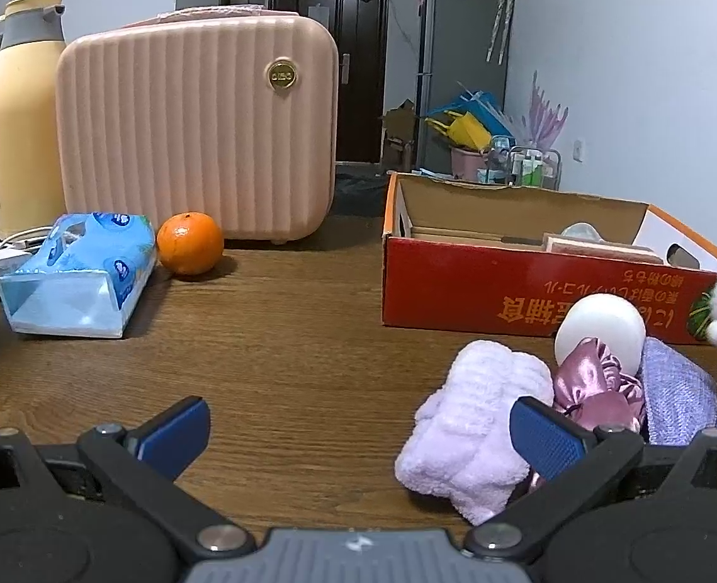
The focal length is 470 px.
* **pixel [296, 21] distance from viewpoint:** 0.38 m
* **spatial distance pixel [695, 410] to pixel [602, 257]:** 0.15 m
* **closest to lens, pixel [199, 420] or pixel [602, 257]:** Pixel [199, 420]
* **pixel [199, 420] ↔ pixel [296, 21] distance:** 0.38 m
* **camera-nearest of pixel [695, 410] and pixel [396, 99]:** Pixel [695, 410]
* **d(pixel [83, 148], pixel [396, 99]):** 4.39 m
* **range to pixel [17, 221]:** 0.46 m
* **pixel [83, 148] distance to camera:** 0.42 m
